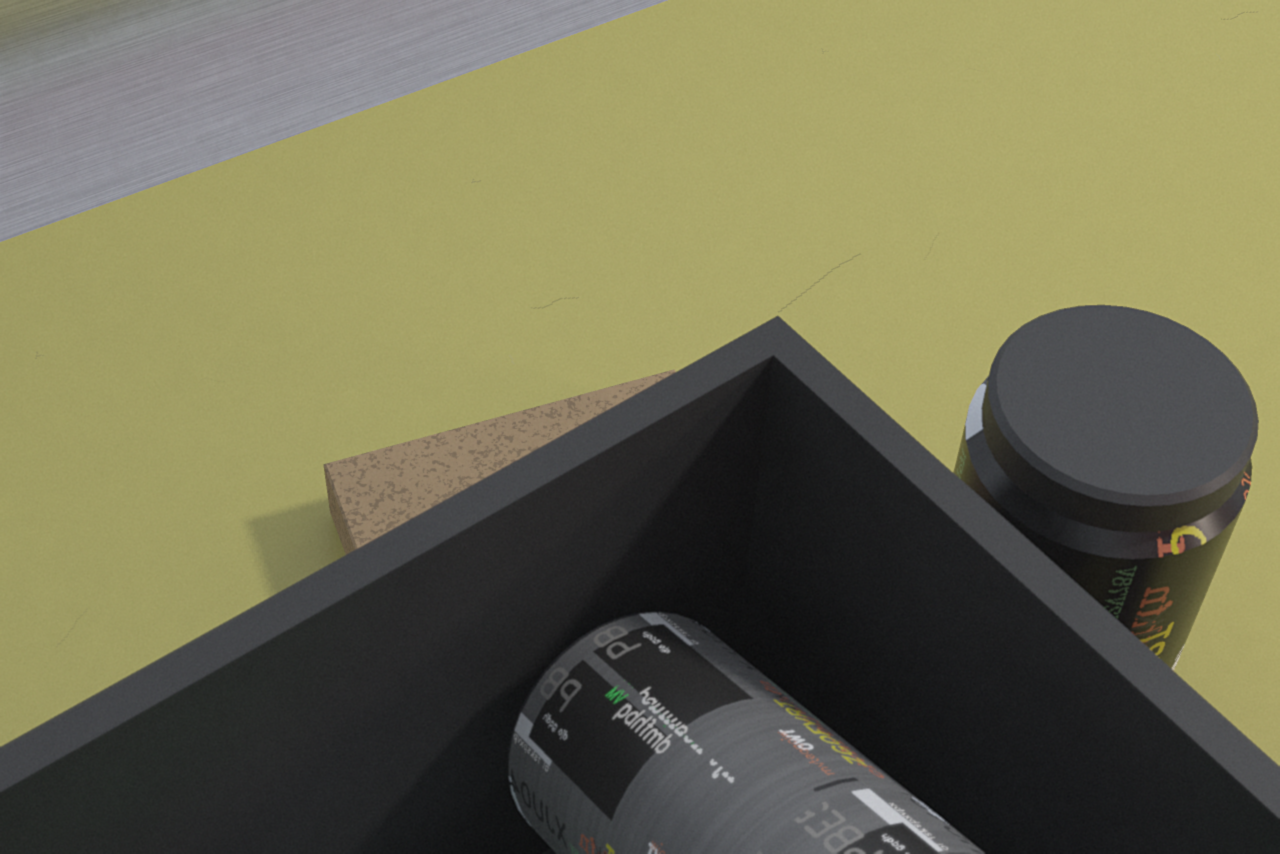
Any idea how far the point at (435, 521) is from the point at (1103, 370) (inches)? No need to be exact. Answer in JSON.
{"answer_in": 8}
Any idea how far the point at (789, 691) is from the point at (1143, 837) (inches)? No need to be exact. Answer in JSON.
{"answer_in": 5}
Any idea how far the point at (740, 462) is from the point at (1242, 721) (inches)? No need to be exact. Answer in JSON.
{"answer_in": 8}
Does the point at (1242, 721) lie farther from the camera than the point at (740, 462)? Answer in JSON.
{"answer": true}
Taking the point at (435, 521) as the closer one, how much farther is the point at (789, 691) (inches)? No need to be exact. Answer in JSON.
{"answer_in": 4}
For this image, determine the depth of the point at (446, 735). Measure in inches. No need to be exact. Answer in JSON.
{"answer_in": 19}
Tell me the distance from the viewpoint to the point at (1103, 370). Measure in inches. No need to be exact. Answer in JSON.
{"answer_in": 21}
